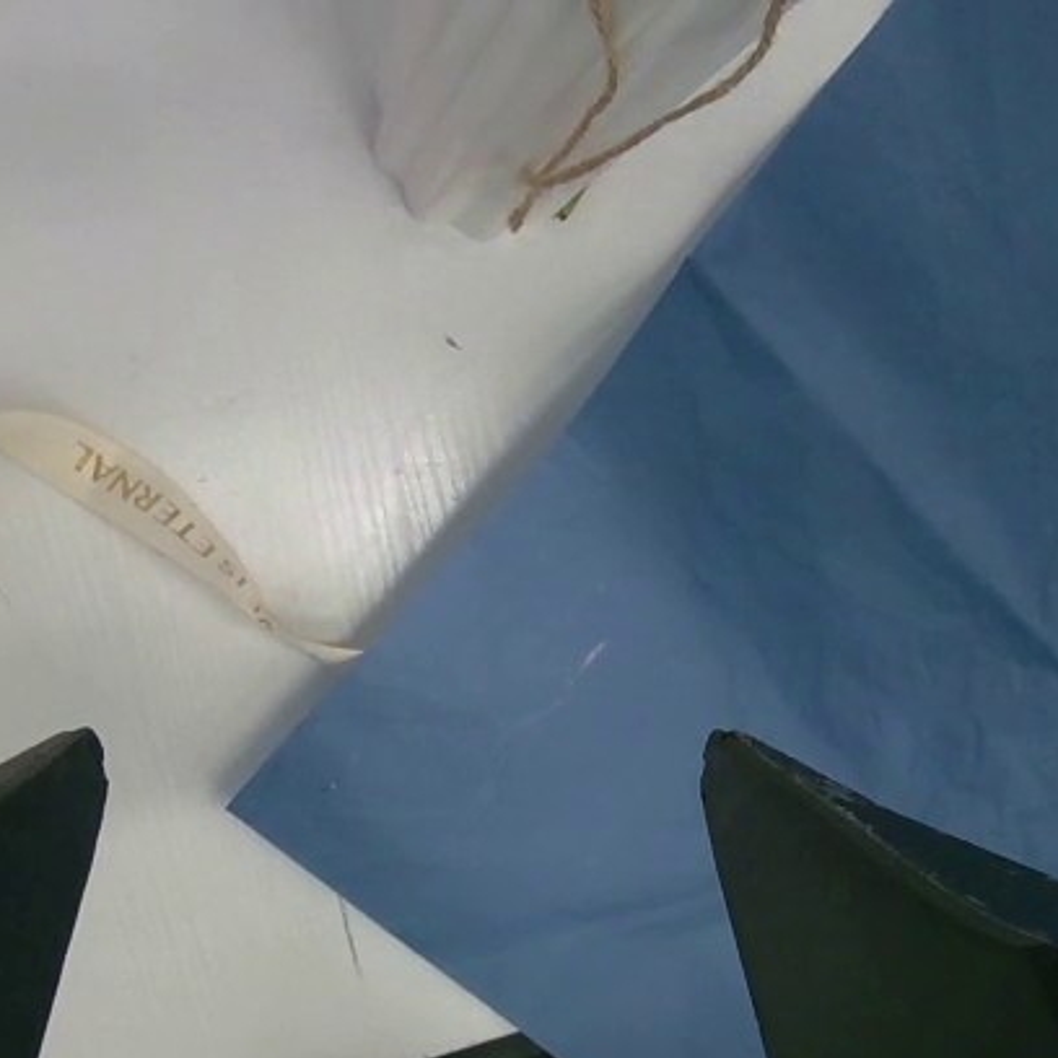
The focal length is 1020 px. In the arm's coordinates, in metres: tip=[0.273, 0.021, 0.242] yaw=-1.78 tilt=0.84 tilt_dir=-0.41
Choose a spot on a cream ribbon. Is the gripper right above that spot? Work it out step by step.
Cream ribbon: at (112, 481)
Going straight down, the gripper lands at: (270, 641)
Gap right in the picture ≈ -0.054 m
Gap up in the picture ≈ 0.056 m
Picture right, in the arm's axes = (cos(yaw), sin(yaw)) = (cos(-1.78), sin(-1.78)) = (-0.208, -0.978)
Picture up, in the arm's axes = (-sin(yaw), cos(yaw)) = (0.978, -0.208)
Move = gap right · picture right + gap up · picture up = -0.054 · (-0.208, -0.978) + 0.056 · (0.978, -0.208) = (0.066, 0.041) m
Goal = tip + move = (0.273, 0.021) + (0.066, 0.041) = (0.339, 0.062) m
Distance to move = √(0.066² + 0.041²) = 0.078 m
Lined up (within 0.02 m)? 0.078 ≥ 0.02, so no
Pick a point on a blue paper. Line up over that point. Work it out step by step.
Blue paper: at (885, 512)
Going straight down, the gripper lands at: (270, 641)
Gap right in the picture ≈ 0.249 m
Gap up in the picture ≈ 0.050 m
Picture right, in the arm's axes = (cos(yaw), sin(yaw)) = (cos(-1.78), sin(-1.78)) = (-0.208, -0.978)
Picture up, in the arm's axes = (-sin(yaw), cos(yaw)) = (0.978, -0.208)
Move = gap right · picture right + gap up · picture up = 0.249 · (-0.208, -0.978) + 0.050 · (0.978, -0.208) = (-0.003, -0.254) m
Goal = tip + move = (0.273, 0.021) + (-0.003, -0.254) = (0.270, -0.233) m
Distance to move = √((-0.003)² + (-0.254)²) = 0.254 m
Lined up already (within 0.02 m)? 0.254 ≥ 0.02, so no
